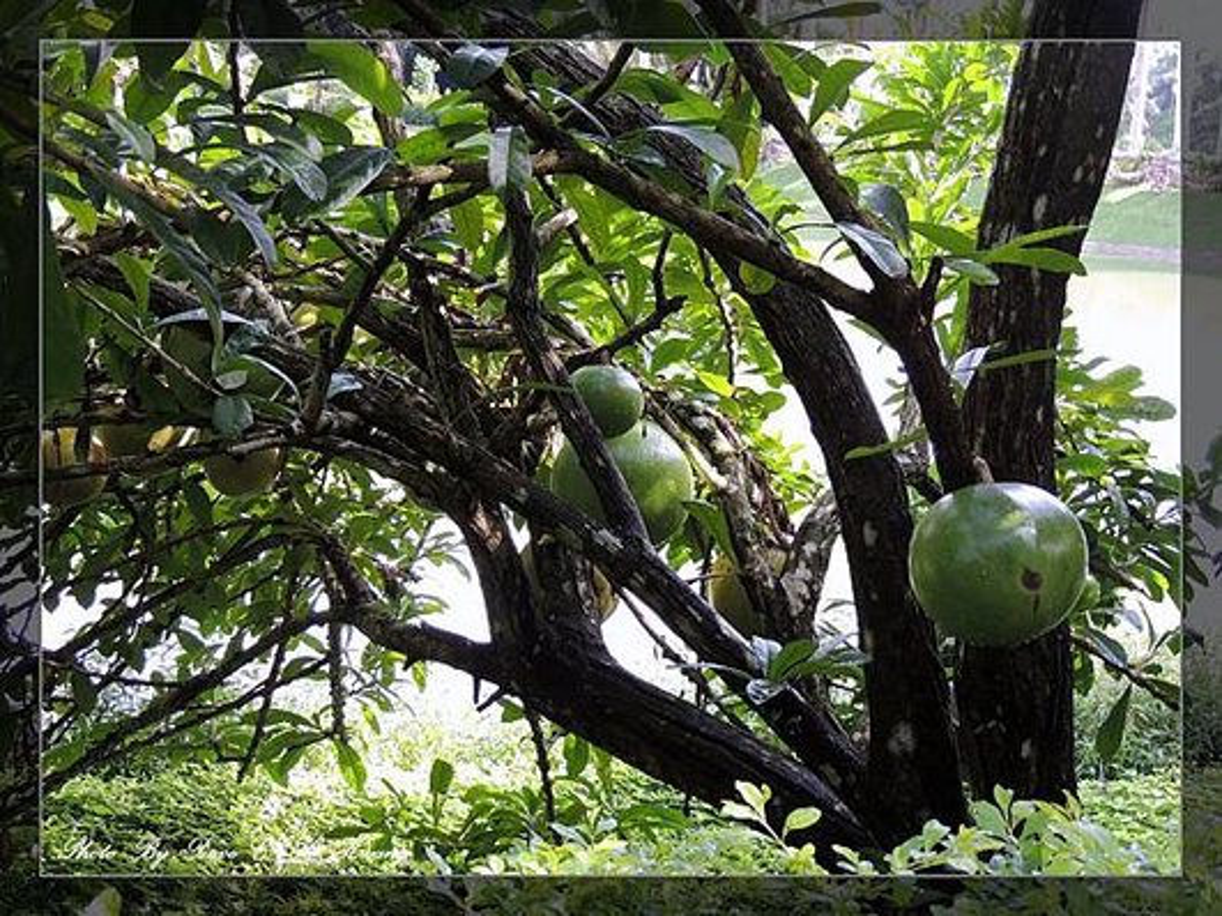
Looking at this photo, what's the depth of the thick tree branch @ (560, 373) in meters? Just the number. Answer: 3.1
distance from camera to the green round fruit @ (997, 562) in meters? Just the number. Answer: 2.9
Find the distance between the surface at (311, 226) and the camera. Answer in meters. Just the number. Answer: 3.0
What is the Euclidean distance between the green round fruit @ (997, 562) and the thick tree branch @ (560, 373) in meters? Just the number. Answer: 0.5
What's the spatial distance between the surface at (898, 291) and the surface at (51, 760) in meters? Just the number. Answer: 1.1
i need the depth for the surface at (898, 291)
Answer in meters. Just the number. Answer: 2.9
